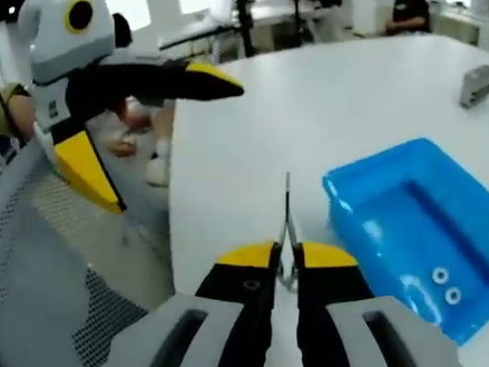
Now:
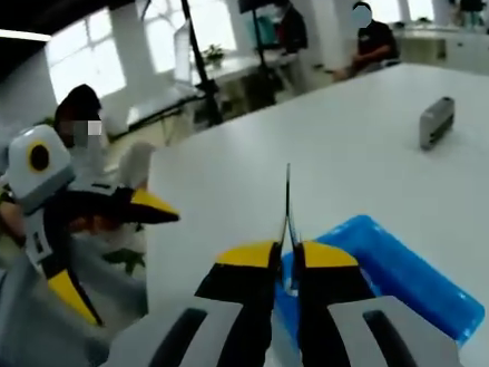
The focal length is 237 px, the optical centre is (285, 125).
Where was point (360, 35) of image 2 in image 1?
[396, 3]
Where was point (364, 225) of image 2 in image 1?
[423, 151]
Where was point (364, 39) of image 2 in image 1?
[400, 8]
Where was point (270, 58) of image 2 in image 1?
[304, 9]
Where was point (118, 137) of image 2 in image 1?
hidden
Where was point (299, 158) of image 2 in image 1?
[341, 93]
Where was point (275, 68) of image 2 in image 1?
[308, 20]
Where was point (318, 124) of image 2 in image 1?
[358, 67]
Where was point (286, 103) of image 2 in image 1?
[325, 46]
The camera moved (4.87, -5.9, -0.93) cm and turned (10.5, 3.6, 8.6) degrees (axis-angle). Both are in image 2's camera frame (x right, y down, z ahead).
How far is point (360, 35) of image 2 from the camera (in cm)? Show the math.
Match in image 1: (396, 3)
Lens distortion: too large to triangulate
Depth by eye ≈ 221.5 cm
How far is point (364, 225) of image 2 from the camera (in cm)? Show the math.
Match in image 1: (423, 151)
Lens distortion: too large to triangulate
Depth by eye ≈ 21.7 cm
